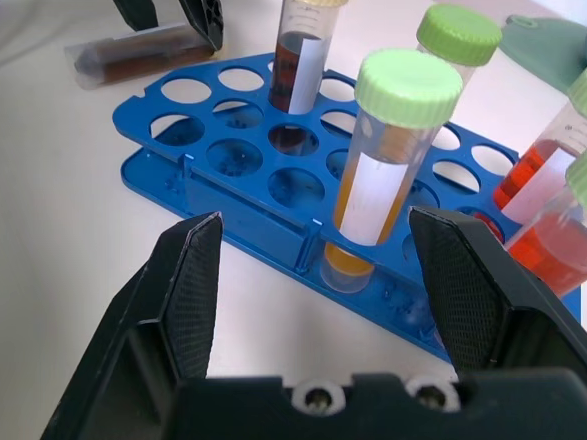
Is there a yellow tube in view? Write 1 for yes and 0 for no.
1
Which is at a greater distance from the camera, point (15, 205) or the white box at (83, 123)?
This photo doesn't show any white box.
